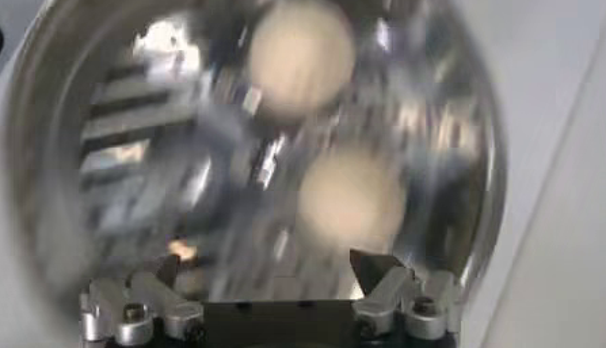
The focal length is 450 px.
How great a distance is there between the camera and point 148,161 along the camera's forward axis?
30.9 cm

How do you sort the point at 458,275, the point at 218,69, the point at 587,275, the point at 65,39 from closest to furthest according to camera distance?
the point at 65,39
the point at 458,275
the point at 218,69
the point at 587,275

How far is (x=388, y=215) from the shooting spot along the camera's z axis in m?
0.327

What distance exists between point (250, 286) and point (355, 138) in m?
0.135

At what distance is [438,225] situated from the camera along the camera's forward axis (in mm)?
317

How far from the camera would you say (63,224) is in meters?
0.282

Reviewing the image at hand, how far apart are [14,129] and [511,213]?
52.3cm

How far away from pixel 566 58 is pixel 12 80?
0.614 meters

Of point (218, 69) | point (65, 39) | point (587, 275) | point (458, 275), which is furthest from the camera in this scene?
point (587, 275)

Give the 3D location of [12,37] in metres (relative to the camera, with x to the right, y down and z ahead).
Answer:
(-0.614, -0.290, 0.875)

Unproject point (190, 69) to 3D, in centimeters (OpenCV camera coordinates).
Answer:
(-8.3, -7.7, 32.1)

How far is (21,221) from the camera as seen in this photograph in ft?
0.726

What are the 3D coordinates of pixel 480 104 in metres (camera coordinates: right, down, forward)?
(0.110, -0.044, 0.292)

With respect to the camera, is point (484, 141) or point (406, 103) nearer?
point (484, 141)

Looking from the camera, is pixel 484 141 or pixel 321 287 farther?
pixel 321 287

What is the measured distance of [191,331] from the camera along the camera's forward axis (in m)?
0.143

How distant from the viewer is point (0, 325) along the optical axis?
0.400m

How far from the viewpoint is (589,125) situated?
58.4 centimetres

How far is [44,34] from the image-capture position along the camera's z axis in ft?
0.765

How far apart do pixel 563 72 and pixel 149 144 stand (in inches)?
20.64

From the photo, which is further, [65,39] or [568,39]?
[568,39]

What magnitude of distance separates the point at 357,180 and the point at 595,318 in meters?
0.424

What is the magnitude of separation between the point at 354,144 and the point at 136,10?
18.4 cm
